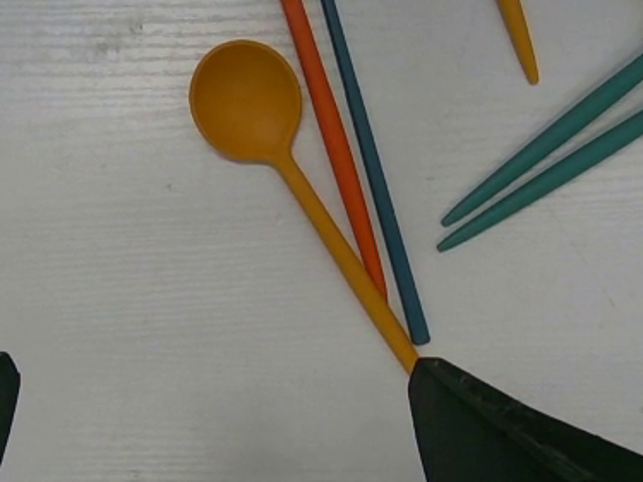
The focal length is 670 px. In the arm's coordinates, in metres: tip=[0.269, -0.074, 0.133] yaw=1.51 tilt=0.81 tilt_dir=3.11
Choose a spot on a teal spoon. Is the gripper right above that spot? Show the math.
Teal spoon: pixel (626, 132)
Spot straight below the gripper: (232, 315)
Gap right in the image ≈ 0.147 m
Gap up in the image ≈ 0.070 m
Image right, in the arm's axes = (cos(yaw), sin(yaw)) = (cos(1.51), sin(1.51)) = (0.061, 0.998)
Image up, in the arm's axes = (-sin(yaw), cos(yaw)) = (-0.998, 0.061)
Move = gap right × image right + gap up × image up = 0.147 × (0.061, 0.998) + 0.070 × (-0.998, 0.061) = (-0.061, 0.151) m
Goal = tip + move = (0.269, -0.074) + (-0.061, 0.151) = (0.208, 0.077) m
Length of the move = √((-0.061)² + 0.151²) = 0.163 m
Lined up (within 0.02 m)? 0.163 ≥ 0.02, so no
